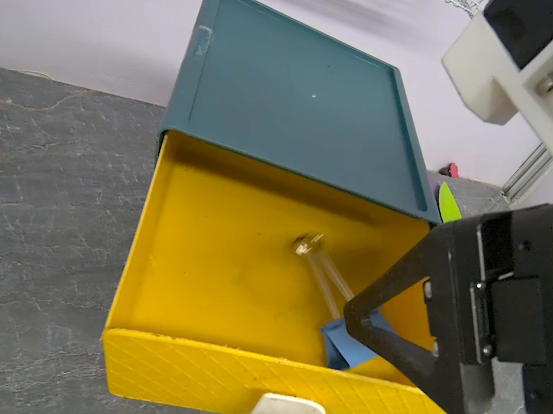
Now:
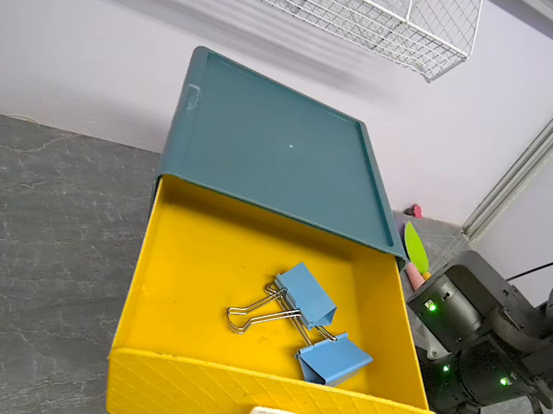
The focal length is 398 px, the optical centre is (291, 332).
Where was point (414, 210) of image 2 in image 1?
[450, 170]
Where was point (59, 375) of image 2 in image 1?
[74, 346]
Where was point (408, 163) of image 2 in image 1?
[446, 116]
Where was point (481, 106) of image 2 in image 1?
hidden
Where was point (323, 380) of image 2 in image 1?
[345, 362]
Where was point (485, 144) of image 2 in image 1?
hidden
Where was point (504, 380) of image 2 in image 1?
moved
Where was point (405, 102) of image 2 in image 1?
[446, 46]
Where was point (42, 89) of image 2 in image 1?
[54, 42]
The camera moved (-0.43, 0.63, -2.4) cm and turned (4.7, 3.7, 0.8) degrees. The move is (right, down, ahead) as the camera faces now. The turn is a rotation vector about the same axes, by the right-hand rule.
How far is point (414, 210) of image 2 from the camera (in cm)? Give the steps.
Same point in image 1: (450, 170)
Lens distortion: small, but non-square pixels can throw off triangulation
Depth by eye ~ 87.3 cm
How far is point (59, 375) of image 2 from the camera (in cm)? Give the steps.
Same point in image 1: (74, 346)
Lens distortion: small
With the camera's turn undone = (74, 346) rotated by (-4.7, -3.7, -0.8) degrees = (38, 383)
Disparity in x = 38 - 59 = -21 px
Pixels from centre = 38 - 291 = -253 px
Depth = (focal length * move right - pixels from centre * move ahead) / disparity = (398 * (-0.43) - (-253) * (-2.4)) / (-21) = (-171.14 - 607.2) / (-21) = -778.34 / (-21) = 37.1 cm
